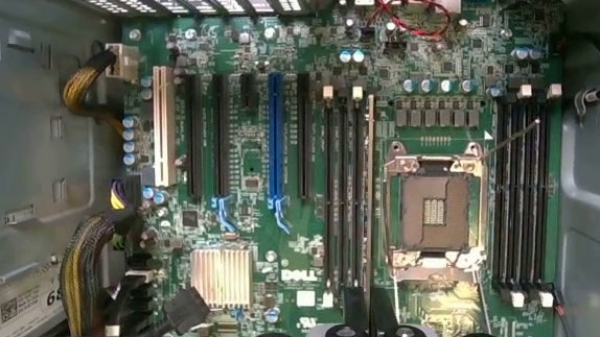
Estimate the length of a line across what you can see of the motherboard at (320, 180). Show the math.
Physical size ≈ 30.6 cm
Endpoints: (142, 193), (558, 165)
Apparent size = √((558 - 142)² + (193 - 165)²) = 417 px
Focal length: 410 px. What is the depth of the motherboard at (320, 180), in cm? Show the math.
Distance from the camera = focal length × physical size / apparent size = 410 × 30.6 / 417 = 30.1 cm
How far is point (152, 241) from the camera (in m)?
0.31
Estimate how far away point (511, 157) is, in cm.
29.8
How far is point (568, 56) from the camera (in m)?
0.29
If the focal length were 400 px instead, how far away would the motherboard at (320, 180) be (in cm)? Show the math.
Distance from the camera = focal length × physical size / apparent size = 400 × 30.6 / 417 = 29.4 cm
